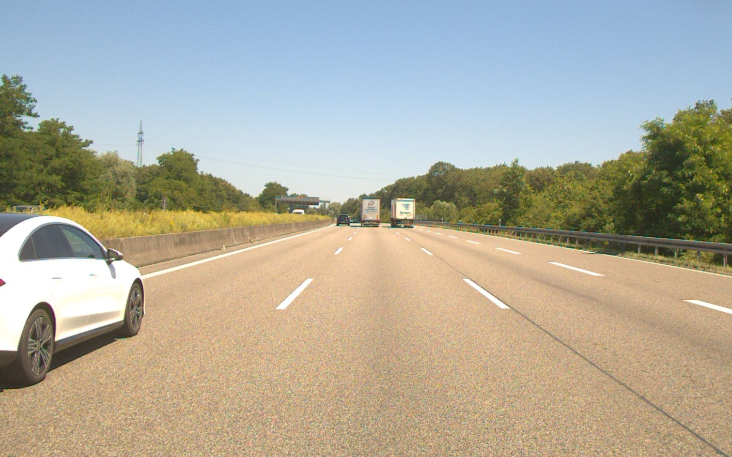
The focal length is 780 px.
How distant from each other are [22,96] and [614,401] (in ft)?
221

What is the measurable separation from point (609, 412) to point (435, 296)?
8.70 metres

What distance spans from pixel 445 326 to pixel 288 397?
14.7 feet

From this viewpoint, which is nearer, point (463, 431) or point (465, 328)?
point (463, 431)

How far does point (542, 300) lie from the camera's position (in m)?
14.0

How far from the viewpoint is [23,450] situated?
17.0 ft

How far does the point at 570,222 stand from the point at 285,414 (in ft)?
141

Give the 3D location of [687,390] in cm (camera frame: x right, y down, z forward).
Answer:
(285, 137, 686)

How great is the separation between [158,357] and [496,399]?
12.5 feet

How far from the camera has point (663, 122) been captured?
32.0m

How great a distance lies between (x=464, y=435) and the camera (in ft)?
18.1

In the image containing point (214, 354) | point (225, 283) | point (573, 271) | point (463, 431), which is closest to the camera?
point (463, 431)

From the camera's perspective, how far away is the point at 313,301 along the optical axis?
45.3 ft

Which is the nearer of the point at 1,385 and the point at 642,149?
the point at 1,385

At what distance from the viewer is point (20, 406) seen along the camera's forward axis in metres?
6.37

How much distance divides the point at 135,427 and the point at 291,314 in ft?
20.8

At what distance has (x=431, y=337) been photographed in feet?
32.1

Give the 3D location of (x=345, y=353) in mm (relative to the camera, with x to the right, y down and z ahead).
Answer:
(-226, 1312, 8662)

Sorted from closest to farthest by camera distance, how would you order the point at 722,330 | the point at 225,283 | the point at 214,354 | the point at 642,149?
the point at 214,354
the point at 722,330
the point at 225,283
the point at 642,149

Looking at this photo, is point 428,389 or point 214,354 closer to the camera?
point 428,389

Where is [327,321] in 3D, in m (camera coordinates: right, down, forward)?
(-0.55, 1.27, 11.33)

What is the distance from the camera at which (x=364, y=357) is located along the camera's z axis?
835cm

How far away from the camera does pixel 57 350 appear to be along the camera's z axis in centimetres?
745
